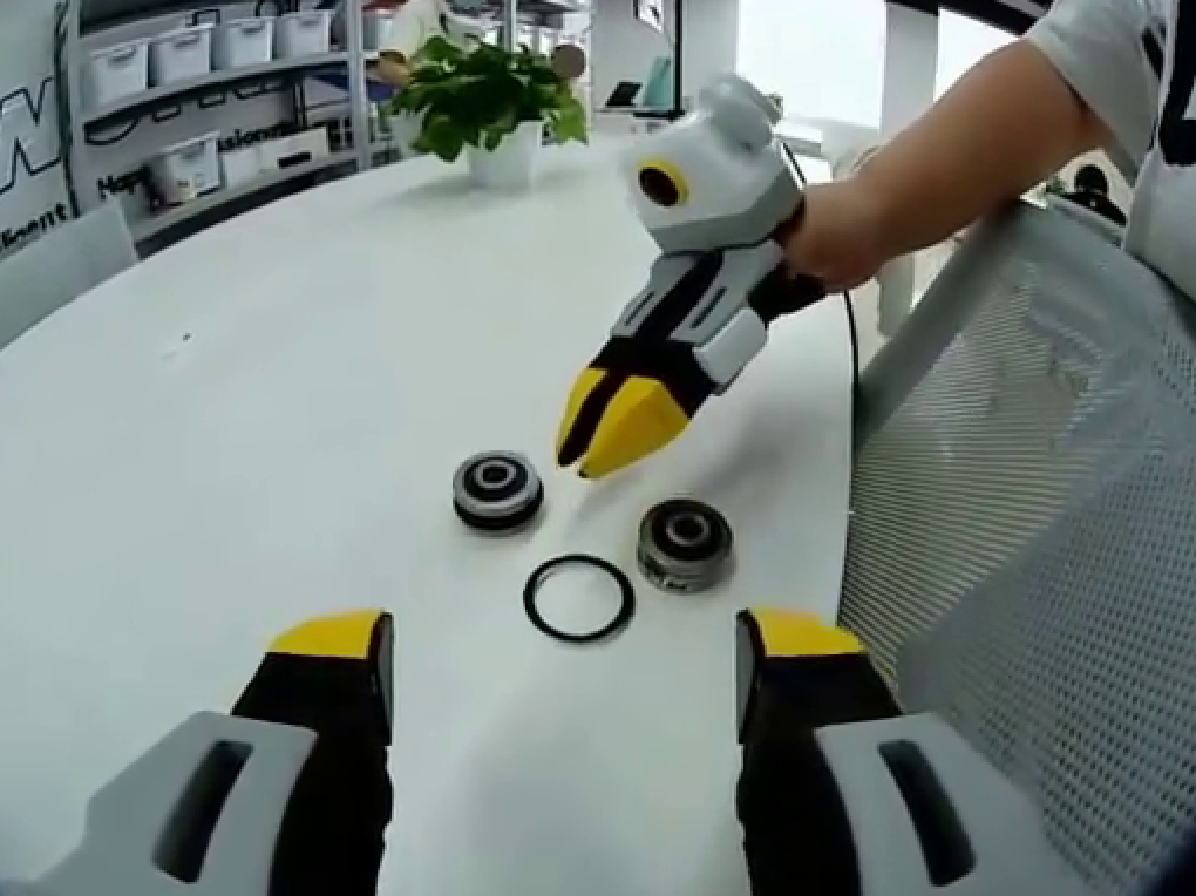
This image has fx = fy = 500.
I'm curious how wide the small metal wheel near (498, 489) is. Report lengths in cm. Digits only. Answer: 4
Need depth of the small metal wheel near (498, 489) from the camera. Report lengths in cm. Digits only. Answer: 22
